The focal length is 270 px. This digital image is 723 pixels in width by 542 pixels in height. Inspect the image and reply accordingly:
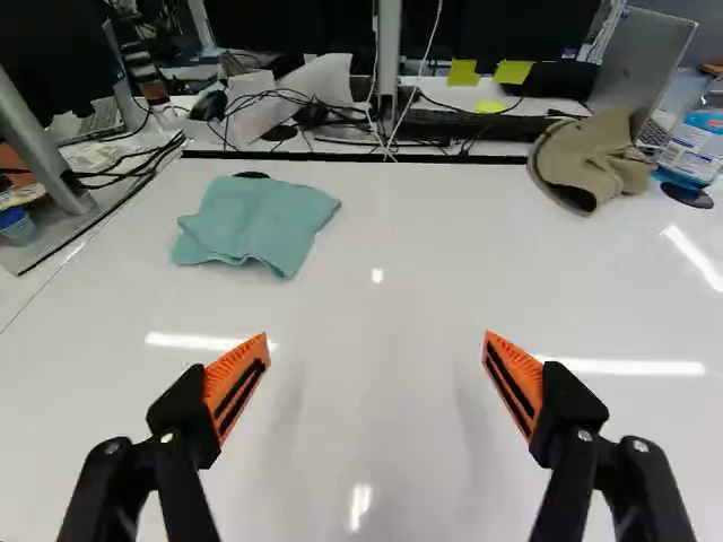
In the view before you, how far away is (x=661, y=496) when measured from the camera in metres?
0.081

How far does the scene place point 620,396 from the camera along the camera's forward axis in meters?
0.253

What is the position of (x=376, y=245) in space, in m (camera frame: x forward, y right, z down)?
(0.390, 0.007, -0.051)

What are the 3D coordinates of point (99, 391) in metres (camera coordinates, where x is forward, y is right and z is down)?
(0.250, -0.260, 0.106)

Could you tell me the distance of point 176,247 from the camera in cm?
37.1

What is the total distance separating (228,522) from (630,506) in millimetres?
241

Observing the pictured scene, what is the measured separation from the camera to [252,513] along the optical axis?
0.196 metres

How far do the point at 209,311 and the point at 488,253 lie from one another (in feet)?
1.207

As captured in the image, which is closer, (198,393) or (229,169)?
(198,393)

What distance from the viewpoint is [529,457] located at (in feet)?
0.727

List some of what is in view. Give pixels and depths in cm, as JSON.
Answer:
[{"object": "beige cloth", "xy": [589, 159], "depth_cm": 50.2}, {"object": "green towel", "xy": [255, 224], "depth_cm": 37.5}]

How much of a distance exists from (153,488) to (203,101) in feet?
2.391

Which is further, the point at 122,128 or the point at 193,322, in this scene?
the point at 122,128

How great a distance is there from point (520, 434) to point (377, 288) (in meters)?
0.203

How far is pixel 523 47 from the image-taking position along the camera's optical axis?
536 millimetres

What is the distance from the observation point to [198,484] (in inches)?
3.49

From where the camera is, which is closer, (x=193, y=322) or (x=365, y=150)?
(x=193, y=322)

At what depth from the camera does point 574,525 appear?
0.251 feet
